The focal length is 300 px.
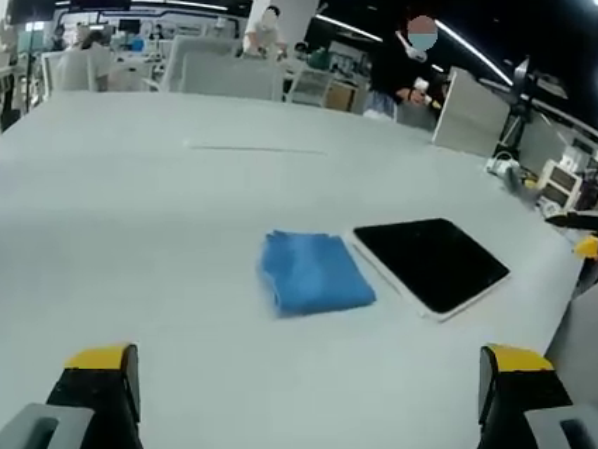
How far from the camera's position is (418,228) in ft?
1.437

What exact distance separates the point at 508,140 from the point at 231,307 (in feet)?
7.505

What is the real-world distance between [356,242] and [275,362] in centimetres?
19.5

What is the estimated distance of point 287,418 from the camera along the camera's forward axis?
170 millimetres

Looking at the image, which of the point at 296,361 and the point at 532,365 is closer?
the point at 532,365

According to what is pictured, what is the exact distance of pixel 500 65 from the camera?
372.5 centimetres

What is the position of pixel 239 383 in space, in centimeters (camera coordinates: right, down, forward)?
(-4.2, 11.1, 18.5)

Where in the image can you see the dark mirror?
(429, 265)

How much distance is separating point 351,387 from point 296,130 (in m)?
0.733

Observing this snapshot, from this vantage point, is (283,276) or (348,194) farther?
(348,194)

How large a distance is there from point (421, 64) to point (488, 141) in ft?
2.213

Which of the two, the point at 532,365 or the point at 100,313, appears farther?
the point at 100,313

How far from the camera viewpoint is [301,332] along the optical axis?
0.777 ft

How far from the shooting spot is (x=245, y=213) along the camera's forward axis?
0.373 m

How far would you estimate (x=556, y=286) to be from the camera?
38.8cm

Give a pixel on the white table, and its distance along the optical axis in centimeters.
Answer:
(125,204), 32.9 centimeters

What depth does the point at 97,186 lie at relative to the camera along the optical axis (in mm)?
349

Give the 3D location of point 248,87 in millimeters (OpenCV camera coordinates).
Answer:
(-223, -598, 1201)

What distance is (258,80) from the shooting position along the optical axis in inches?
47.84
